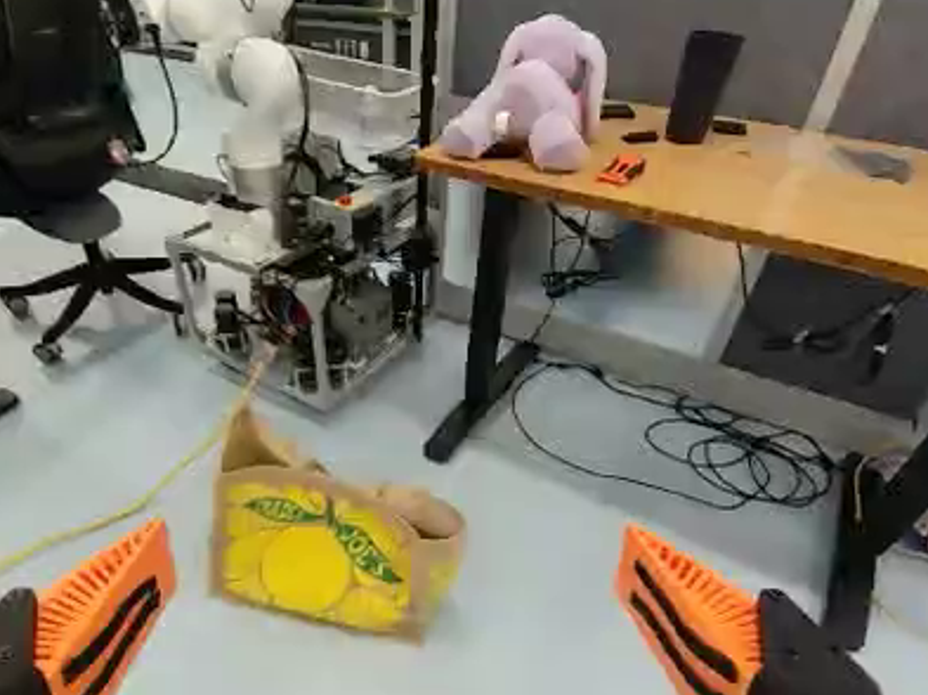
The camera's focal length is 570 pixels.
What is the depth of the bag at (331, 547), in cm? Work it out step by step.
Actual size ≈ 42.6 cm
Opposite edges: (215, 493), (440, 598)
Apparent size = √((440 - 215)² + (598 - 493)²) = 248 px
Depth = focal length · actual size / apparent size = 570 · 42.6 / 248 = 97.9 cm
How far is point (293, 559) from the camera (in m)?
1.019
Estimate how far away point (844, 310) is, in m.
1.266
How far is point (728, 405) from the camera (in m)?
1.528
